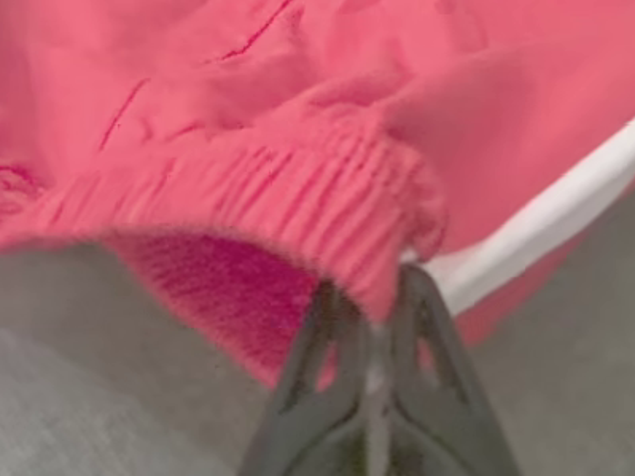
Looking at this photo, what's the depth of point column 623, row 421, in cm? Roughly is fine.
20

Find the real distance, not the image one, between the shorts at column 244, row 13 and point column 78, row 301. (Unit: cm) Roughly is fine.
11

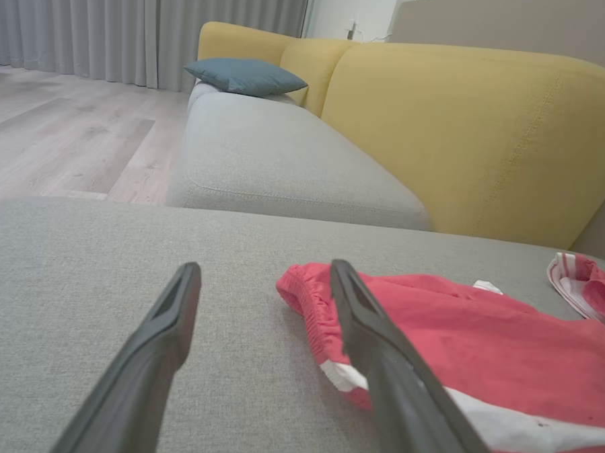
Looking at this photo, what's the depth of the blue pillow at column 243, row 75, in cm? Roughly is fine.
159

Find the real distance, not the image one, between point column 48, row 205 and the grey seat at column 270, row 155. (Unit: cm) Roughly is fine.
46

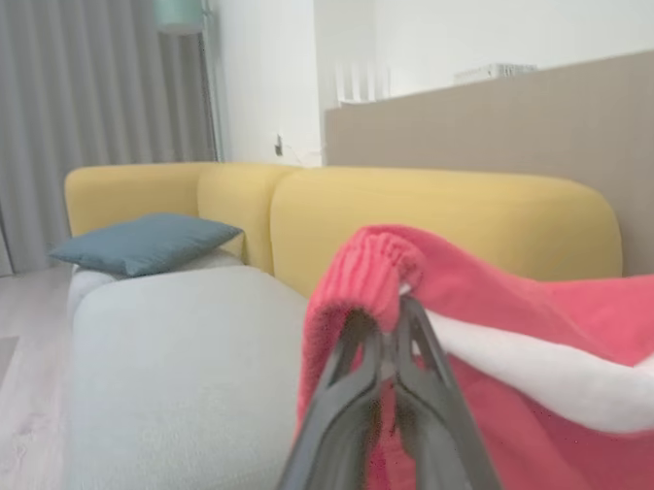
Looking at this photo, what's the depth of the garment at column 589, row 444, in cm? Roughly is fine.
13

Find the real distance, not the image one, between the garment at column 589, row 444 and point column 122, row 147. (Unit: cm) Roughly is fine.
381

